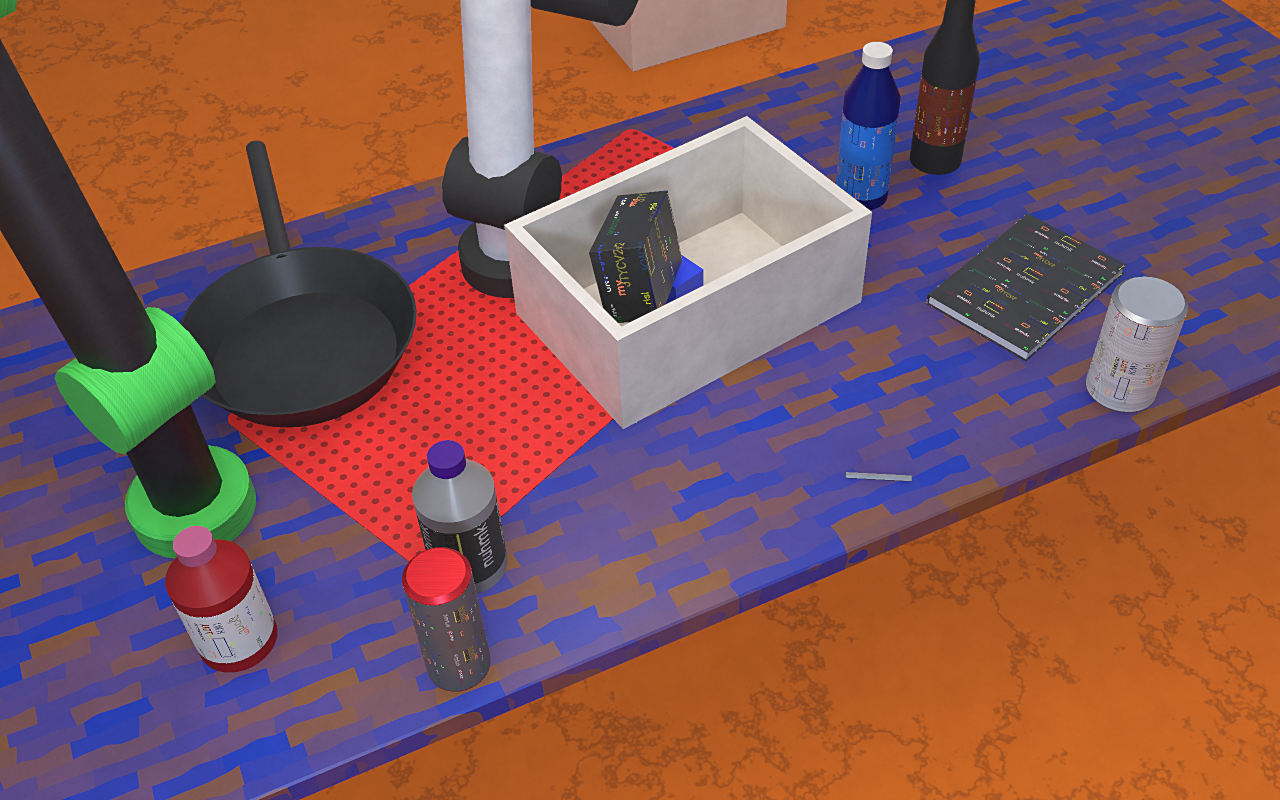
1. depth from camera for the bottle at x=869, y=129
The depth is 140 centimeters.
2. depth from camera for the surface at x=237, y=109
The depth is 270 centimeters.
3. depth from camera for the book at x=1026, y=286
The depth is 137 centimeters.
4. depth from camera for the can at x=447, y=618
The depth is 100 centimeters.
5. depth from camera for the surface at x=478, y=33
The depth is 122 centimeters.
